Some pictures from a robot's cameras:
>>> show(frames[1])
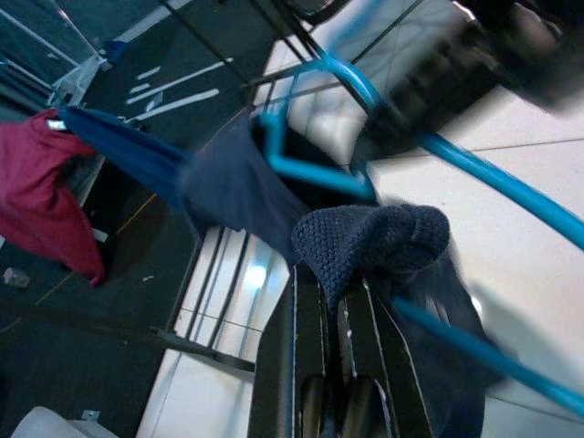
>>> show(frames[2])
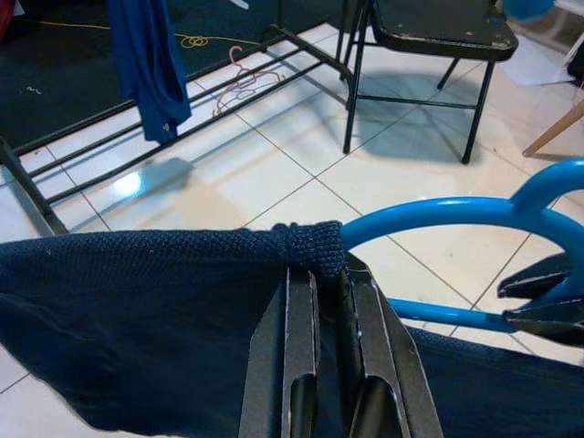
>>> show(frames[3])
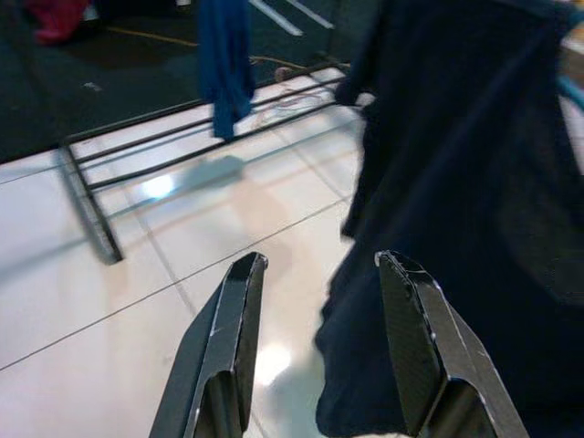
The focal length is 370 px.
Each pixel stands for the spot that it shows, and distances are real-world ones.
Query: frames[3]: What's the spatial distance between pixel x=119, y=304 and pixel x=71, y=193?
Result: 367 mm
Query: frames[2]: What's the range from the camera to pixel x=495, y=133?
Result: 1309 mm
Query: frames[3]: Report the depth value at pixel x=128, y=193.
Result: 1007 mm
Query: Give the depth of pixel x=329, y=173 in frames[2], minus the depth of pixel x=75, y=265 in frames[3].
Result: 223 mm
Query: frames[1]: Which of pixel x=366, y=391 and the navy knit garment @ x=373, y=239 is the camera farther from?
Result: The navy knit garment @ x=373, y=239
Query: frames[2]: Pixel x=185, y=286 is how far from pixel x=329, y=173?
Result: 1000 mm
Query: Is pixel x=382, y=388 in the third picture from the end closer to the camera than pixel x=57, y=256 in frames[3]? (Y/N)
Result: Y
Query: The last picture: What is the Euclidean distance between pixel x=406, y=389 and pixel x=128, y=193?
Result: 1050 mm
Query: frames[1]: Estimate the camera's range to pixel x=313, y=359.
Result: 67 mm
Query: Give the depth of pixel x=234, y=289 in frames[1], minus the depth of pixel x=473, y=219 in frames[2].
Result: 1040 mm
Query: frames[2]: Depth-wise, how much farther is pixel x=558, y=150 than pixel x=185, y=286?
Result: 1181 mm
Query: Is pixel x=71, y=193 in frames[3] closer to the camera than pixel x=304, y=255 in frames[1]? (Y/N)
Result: N
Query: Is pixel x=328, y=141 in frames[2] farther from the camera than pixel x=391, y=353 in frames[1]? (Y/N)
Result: Y
